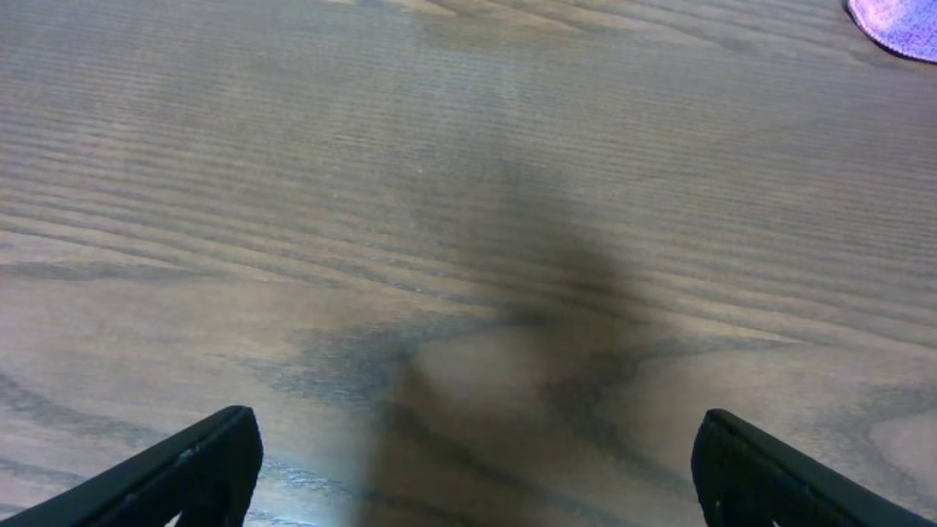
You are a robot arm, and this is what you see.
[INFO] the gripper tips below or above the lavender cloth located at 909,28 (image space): Below
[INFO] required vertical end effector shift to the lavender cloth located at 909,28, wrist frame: Up 7.5 cm
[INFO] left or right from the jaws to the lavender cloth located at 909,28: Right
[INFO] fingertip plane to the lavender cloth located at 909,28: 25.4 cm
